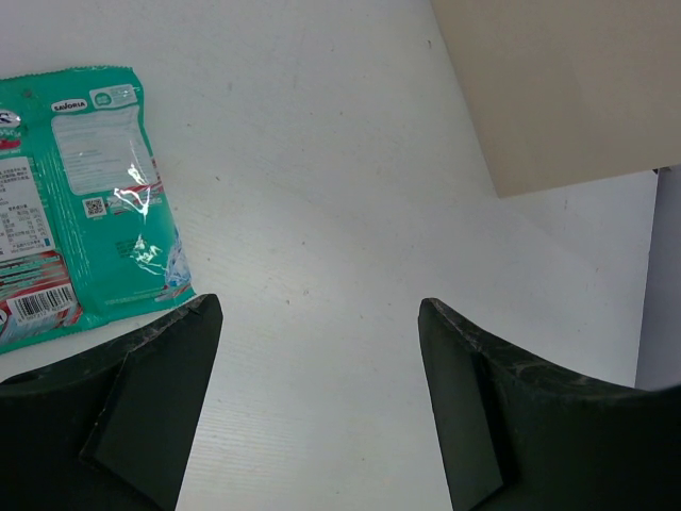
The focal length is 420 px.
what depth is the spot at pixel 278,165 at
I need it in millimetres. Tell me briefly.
Depth: 377 millimeters.

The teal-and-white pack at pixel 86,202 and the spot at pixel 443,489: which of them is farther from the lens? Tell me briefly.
The spot at pixel 443,489.

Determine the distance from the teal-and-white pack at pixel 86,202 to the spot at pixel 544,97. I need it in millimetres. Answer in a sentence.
I get 439 millimeters.

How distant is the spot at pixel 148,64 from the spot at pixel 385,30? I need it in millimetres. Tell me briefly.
258 millimeters

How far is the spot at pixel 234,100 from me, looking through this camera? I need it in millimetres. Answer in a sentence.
It's 359 millimeters away.

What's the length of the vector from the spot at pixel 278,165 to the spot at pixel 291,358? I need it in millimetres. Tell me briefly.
Just about 173 millimeters.

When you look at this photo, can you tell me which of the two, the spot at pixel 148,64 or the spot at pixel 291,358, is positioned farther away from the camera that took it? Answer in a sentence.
The spot at pixel 291,358 is farther.

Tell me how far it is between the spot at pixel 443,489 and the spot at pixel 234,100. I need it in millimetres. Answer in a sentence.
It's about 455 millimeters.

